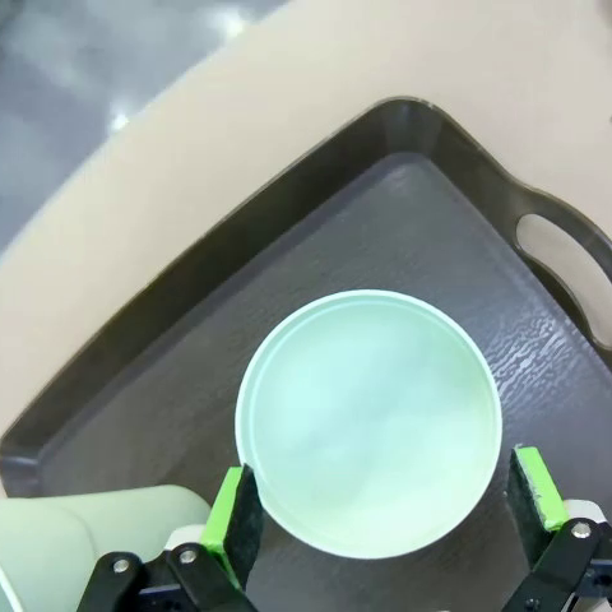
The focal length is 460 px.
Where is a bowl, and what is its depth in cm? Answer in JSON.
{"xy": [369, 421], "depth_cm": 22.4}
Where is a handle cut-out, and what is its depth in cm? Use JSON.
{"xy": [585, 274], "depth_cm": 23.2}
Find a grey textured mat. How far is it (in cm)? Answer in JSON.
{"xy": [451, 230], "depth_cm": 24.7}
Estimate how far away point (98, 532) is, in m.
0.138
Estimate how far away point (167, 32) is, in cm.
141.0
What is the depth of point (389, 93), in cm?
27.5
